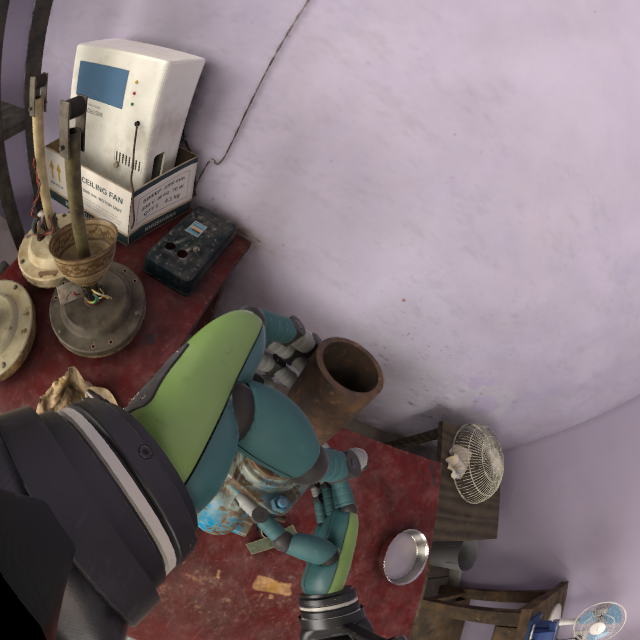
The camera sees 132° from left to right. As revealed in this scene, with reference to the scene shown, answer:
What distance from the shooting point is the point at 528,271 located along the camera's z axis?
1.965ft

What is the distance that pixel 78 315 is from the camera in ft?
1.201

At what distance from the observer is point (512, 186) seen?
0.463 m

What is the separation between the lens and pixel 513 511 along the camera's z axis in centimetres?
117.2

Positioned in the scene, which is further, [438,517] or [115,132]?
[438,517]

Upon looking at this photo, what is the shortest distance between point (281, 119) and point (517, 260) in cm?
67.1

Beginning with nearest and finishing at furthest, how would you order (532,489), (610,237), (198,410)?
(198,410)
(610,237)
(532,489)

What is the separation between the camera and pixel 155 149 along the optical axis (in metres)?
0.449

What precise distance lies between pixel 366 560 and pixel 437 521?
544mm

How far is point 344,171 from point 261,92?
0.867ft

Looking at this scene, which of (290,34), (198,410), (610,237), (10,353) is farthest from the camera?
(610,237)

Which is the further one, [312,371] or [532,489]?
[532,489]

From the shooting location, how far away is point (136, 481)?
4.7 cm

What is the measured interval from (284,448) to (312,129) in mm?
609

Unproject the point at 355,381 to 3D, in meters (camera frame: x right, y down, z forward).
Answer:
(0.026, 0.045, 0.198)

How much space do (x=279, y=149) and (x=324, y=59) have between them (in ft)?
0.771

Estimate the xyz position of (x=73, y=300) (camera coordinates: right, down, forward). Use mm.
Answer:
(-419, -33, 340)

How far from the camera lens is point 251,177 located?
0.617m

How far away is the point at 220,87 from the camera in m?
0.444

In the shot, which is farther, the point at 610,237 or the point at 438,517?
the point at 438,517

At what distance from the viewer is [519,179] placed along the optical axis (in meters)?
0.445

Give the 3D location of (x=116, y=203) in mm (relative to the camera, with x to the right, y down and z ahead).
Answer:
(-447, -256, 458)

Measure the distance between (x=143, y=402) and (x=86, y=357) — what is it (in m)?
0.516
